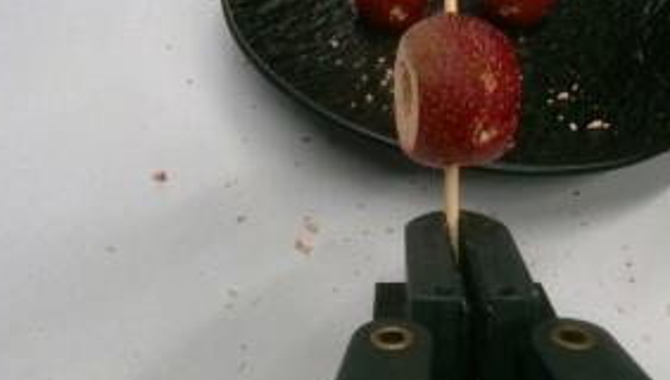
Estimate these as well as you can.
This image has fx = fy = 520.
Measure the straight-line distance from the point at x=60, y=169 to the point at x=224, y=188. (Unit: inches) Leave out the unit.
2.1
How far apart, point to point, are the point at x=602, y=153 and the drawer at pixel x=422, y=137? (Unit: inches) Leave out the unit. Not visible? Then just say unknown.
unknown
How far off is the point at x=504, y=274 from the point at x=298, y=362? (Unit: inches) Leave out the unit.
3.2
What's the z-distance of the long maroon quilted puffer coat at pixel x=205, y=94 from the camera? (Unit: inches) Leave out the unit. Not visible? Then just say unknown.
unknown
Where in the image can you see a black plate? Not visible? Then just say unknown.
x=630, y=84
